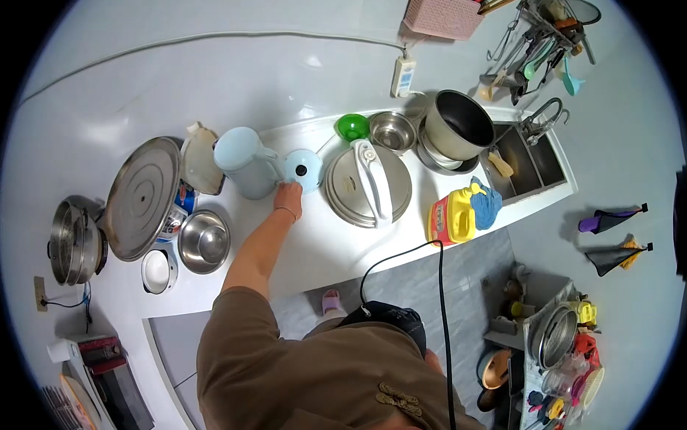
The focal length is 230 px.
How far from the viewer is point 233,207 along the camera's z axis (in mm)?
699

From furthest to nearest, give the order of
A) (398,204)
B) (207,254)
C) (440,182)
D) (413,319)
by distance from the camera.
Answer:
(440,182)
(207,254)
(398,204)
(413,319)

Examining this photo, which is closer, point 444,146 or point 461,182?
point 444,146

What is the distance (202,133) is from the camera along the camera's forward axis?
534 millimetres

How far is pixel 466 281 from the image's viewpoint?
1431 mm

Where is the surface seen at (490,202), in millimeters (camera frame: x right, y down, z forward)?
(580, -54, 756)

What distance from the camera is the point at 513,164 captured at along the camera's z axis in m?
1.031

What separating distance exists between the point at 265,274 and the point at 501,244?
6.040 feet

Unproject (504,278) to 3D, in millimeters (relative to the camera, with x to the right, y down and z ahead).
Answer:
(1296, 496, 1427)

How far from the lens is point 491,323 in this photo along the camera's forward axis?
1346 millimetres

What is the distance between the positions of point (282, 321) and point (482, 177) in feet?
4.501

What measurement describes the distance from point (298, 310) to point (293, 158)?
0.984 metres

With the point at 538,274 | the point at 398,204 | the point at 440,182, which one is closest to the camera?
the point at 398,204

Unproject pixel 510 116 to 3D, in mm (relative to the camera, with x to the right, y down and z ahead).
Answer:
(913, -554, 909)

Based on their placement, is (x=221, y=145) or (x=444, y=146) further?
(x=444, y=146)

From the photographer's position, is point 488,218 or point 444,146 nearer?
point 444,146

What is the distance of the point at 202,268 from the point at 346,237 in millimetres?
478

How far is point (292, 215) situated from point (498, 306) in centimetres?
174.9

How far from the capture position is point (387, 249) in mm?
698

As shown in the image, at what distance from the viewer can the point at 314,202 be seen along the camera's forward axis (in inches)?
28.39

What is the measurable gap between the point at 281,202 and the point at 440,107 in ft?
2.299

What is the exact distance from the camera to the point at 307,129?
29.84 inches

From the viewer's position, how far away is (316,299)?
1366 millimetres
